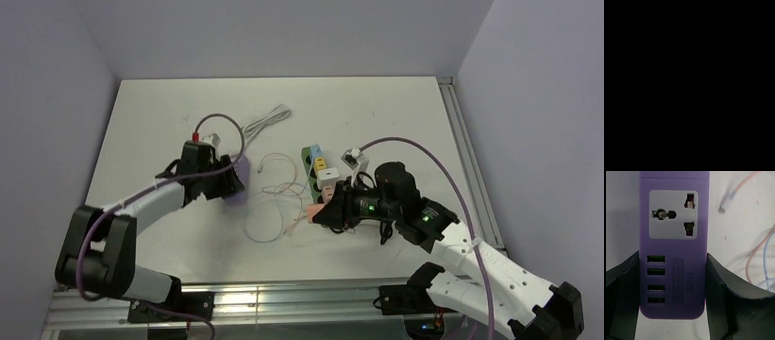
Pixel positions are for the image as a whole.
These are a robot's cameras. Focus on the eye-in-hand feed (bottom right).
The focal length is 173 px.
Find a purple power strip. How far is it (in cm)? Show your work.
Location: (672, 181)
Edges: (639, 223), (707, 224)
Size in the image = sqrt((707 - 639)**2 + (224 - 223)**2) = 68 px
Actual size ~ 4.7 cm
Depth = focal length * actual size / size in the image = 173 * 4.7 / 68 = 12.0 cm
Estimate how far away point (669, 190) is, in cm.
11.5
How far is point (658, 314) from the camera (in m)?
0.125
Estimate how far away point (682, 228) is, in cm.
11.9
